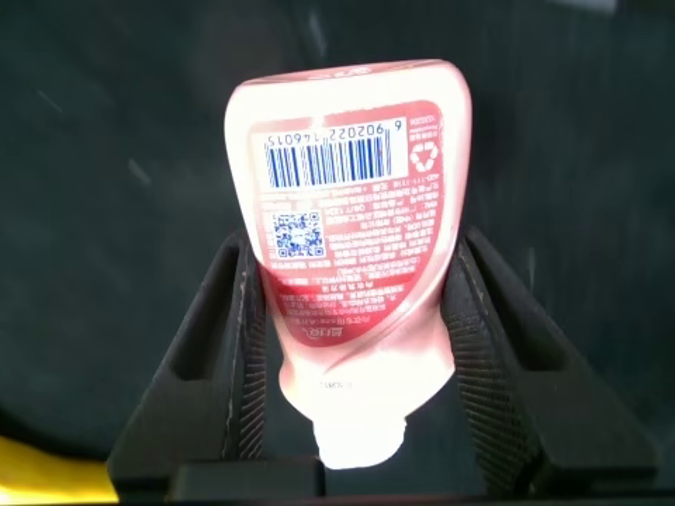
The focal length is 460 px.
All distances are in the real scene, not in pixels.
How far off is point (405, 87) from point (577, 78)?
10.4 cm

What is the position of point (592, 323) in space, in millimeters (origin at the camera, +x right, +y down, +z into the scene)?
(101, 28, 185)

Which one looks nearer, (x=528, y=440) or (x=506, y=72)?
(x=528, y=440)

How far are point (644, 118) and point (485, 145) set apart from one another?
55 millimetres

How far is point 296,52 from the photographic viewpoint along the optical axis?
0.154m

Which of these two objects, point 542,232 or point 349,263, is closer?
point 349,263

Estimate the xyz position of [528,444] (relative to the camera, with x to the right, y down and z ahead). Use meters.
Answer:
(0.029, 0.029, 0.070)

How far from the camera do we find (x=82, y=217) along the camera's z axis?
167mm

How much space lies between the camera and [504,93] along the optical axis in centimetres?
16.0

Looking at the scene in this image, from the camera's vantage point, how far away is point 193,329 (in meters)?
0.087

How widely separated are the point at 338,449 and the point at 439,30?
137 mm

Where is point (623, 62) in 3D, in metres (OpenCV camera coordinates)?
(0.097, -0.065, 0.158)

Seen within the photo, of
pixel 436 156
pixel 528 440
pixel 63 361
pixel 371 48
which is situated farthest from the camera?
pixel 63 361

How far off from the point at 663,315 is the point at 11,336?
0.263 meters

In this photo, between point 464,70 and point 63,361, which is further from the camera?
point 63,361

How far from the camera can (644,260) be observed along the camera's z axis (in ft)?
0.584

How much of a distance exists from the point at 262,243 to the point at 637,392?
0.589 ft

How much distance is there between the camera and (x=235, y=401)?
0.248ft

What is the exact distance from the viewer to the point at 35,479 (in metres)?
0.178

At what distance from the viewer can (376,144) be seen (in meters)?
0.089

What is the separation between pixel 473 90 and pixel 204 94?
0.094 m

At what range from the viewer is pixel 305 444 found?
197 millimetres

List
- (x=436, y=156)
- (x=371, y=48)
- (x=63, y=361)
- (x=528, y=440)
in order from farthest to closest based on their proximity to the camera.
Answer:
(x=63, y=361) → (x=371, y=48) → (x=436, y=156) → (x=528, y=440)
